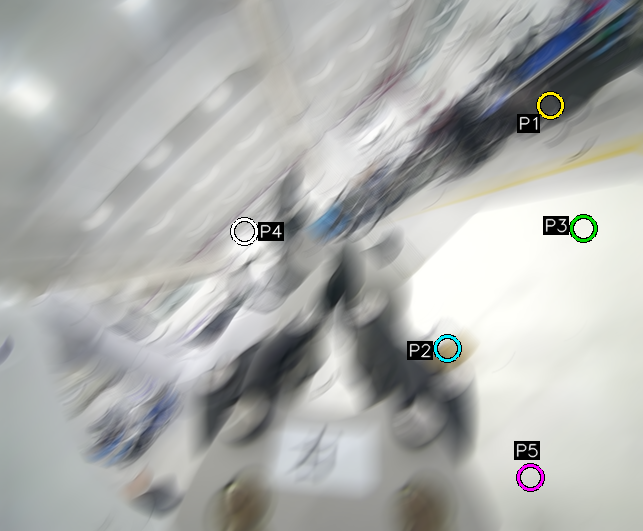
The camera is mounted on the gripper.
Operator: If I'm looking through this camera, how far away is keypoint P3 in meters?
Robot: about 0.32 metres
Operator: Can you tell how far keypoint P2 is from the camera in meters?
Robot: about 0.32 metres
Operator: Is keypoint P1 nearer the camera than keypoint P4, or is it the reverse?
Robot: keypoint P1
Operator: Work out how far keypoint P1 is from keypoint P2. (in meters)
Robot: about 3.50 metres
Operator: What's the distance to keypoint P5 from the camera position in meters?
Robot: about 0.17 metres
